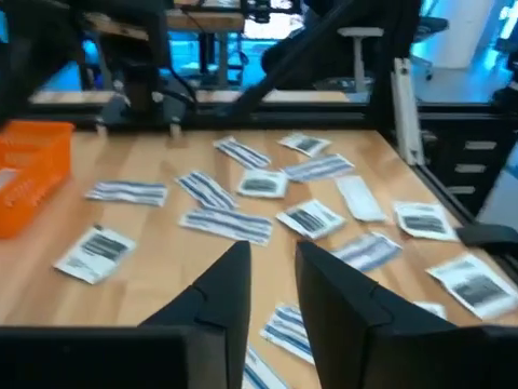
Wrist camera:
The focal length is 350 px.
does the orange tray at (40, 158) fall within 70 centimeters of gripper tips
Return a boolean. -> True
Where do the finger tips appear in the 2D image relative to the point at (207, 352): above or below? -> Above
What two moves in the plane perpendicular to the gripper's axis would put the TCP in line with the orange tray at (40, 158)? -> 21.6 centimeters to the left and 2.7 centimeters down
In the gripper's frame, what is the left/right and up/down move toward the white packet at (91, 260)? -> 14.3 centimeters to the left and 10.0 centimeters down
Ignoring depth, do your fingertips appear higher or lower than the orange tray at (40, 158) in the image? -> Lower
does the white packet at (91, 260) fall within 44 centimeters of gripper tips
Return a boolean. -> True
